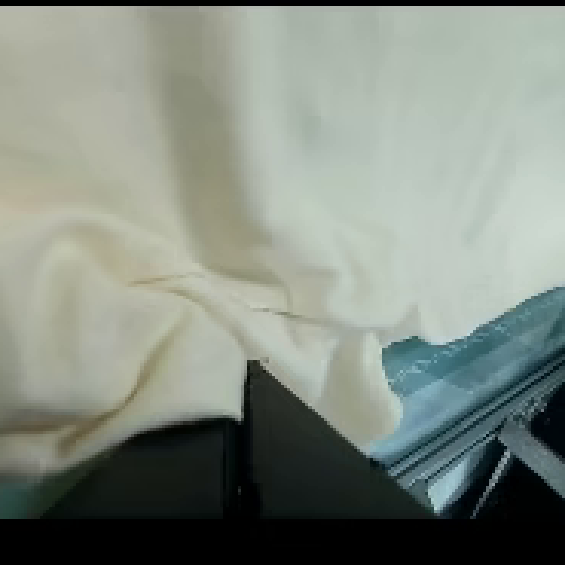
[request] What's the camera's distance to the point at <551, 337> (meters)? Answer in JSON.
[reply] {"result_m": 0.562}
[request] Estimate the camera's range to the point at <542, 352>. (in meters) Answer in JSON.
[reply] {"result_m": 0.564}
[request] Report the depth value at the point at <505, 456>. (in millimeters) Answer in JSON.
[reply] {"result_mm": 525}
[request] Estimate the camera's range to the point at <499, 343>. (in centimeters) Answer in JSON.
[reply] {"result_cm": 46.3}
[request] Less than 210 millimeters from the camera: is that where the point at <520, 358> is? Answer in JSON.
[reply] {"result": false}
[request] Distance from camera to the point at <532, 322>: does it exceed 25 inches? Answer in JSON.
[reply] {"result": false}
